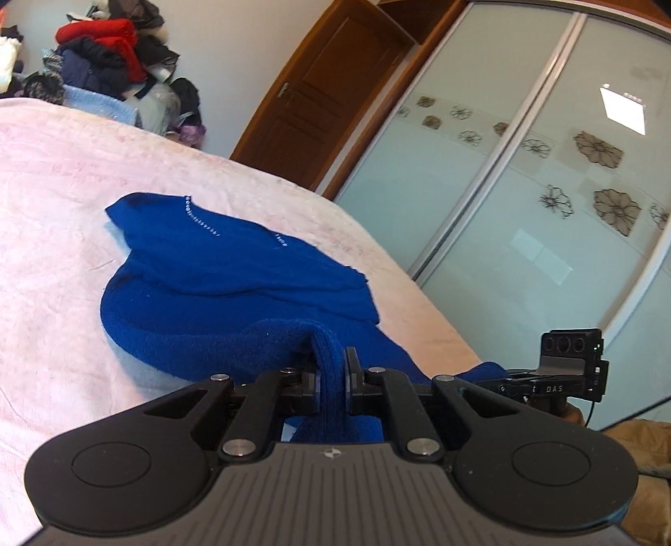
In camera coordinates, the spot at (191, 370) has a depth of 178 millimeters.
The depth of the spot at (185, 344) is 182 millimeters.
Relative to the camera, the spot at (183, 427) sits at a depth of 61 millimeters.
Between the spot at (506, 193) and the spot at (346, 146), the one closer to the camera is the spot at (506, 193).
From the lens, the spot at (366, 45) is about 2228 millimeters away.
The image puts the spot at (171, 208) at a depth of 430 millimeters.
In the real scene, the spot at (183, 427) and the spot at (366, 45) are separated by 3038 millimeters, point to point.
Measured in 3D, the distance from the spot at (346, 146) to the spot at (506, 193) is 2054 millimeters.
